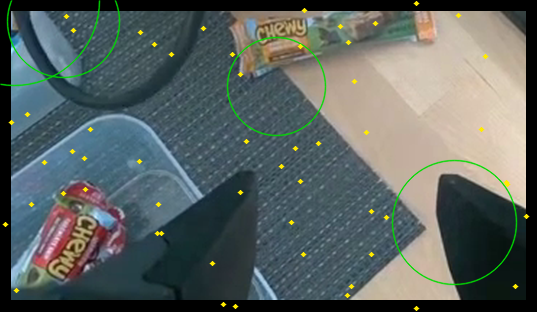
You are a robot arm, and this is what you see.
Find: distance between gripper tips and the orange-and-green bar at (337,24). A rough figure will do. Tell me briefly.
The orange-and-green bar at (337,24) is 22 centimeters away.
